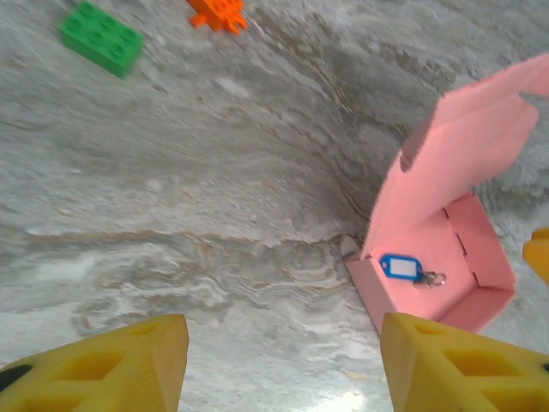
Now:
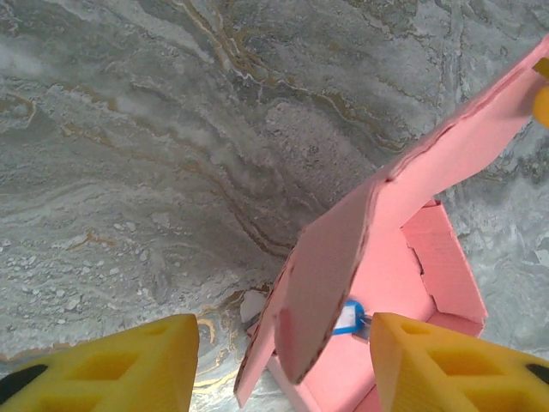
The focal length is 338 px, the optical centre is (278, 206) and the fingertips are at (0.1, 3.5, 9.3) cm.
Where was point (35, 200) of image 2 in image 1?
[241, 158]
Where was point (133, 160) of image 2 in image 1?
[287, 146]
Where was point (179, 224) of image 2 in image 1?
[309, 186]
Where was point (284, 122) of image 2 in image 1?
[369, 137]
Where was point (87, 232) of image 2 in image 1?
[263, 180]
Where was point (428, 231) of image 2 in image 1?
[468, 218]
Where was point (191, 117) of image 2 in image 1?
[318, 127]
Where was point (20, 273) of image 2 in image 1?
[231, 194]
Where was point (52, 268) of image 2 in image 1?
[245, 195]
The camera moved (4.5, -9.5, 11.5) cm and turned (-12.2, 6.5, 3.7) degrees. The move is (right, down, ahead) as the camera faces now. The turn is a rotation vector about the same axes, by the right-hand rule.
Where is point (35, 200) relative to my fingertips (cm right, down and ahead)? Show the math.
Same point in image 1: (241, 158)
Lens distortion: small
Corrected for the turn = (241, 158) rotated by (12.2, -6.5, -3.7) degrees = (192, 83)
Disparity in x = 192 - 35 = 157 px
Pixels from centre = 192 - 278 = -86 px
Depth = (focal length × move right - pixels from centre × move ahead) / disparity = (338 × 4.5 - (-86) × 11.5) / 157 = (1521 - (-989)) / 157 = 2510 / 157 = 16.0 cm
Right of the camera ≈ -11.7 cm
Down from the camera ≈ -0.3 cm
From the fingertips = (right, down, depth) - fingertips = (-11.7, -0.3, 16.0) - (0.1, 3.5, 9.3) = (-11.8, -3.8, 6.7) cm
Between the fingers? no
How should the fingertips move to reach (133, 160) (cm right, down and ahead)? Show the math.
Same point in image 1: (287, 146)
Lens distortion: small
Corrected for the turn = (287, 146) rotated by (12.2, -6.5, -3.7) degrees = (241, 68)
Disparity in x = 241 - 133 = 108 px
Pixels from centre = 241 - 278 = -37 px
Depth = (focal length × move right - pixels from centre × move ahead) / disparity = (338 × 4.5 - (-37) × 11.5) / 108 = (1521 - (-425.5)) / 108 = 1946.5 / 108 = 18.0 cm
Right of the camera = (x - centre x) × depth / focal length = (133 - 278) × 18.0 / 338 = -7.7 cm
Down from the camera = (y - centre y) × depth / focal length = (160 - 206) × 18.0 / 338 = -2.4 cm
From the fingertips = (right, down, depth) - fingertips = (-7.7, -2.4, 18.0) - (0.1, 3.5, 9.3) = (-7.8, -5.9, 8.7) cm
Between the fingers? no
